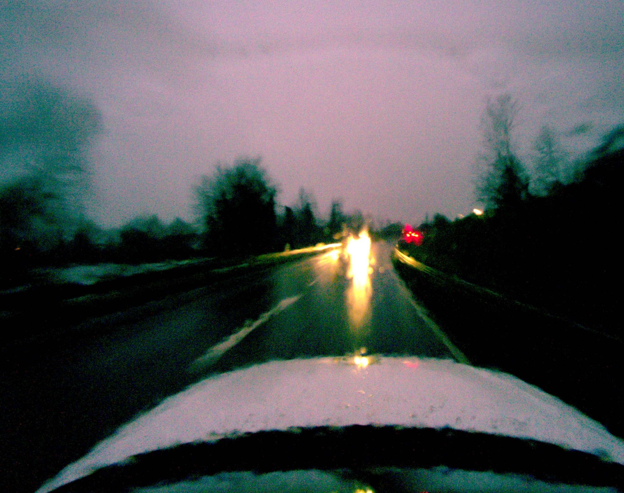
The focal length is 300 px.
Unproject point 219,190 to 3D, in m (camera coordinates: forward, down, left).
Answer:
(41.88, -7.27, 11.69)

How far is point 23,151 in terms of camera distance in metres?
9.30

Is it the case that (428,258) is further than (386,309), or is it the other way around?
(428,258)

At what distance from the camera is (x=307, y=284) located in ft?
36.1

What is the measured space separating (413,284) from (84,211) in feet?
36.9

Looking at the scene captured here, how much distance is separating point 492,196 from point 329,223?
96.5 feet

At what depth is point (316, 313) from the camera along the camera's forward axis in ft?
21.7

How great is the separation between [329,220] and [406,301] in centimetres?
4605

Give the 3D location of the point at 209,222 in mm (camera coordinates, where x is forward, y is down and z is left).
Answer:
(45650, -3429, 14111)

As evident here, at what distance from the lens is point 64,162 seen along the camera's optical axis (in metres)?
10.6

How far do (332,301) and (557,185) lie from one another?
18240 millimetres

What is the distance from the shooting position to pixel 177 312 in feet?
23.2

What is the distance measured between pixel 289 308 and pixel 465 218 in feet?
84.6

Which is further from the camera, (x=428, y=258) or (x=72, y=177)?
(x=428, y=258)

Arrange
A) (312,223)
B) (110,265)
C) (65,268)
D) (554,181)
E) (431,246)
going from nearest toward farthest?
(554,181) < (65,268) < (110,265) < (431,246) < (312,223)

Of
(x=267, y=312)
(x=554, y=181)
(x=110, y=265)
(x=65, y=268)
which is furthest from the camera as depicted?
(x=110, y=265)

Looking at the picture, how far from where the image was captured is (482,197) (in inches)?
1201

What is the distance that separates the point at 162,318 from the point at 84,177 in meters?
5.89

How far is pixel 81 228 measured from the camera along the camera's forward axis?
1052cm

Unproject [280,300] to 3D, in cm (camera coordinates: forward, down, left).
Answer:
(789, 136, 72)

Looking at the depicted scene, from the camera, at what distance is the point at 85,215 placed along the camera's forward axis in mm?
10538

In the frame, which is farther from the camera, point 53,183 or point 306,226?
point 306,226

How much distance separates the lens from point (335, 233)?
53169mm
